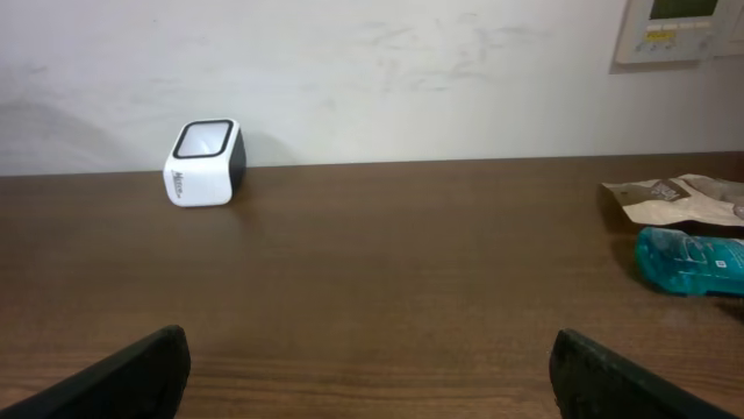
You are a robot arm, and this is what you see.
Which way is the bottle from the gripper, left or right? Answer: Right
how far ahead of the gripper tips is the bottle along its axis Answer: Approx. 0.201 m
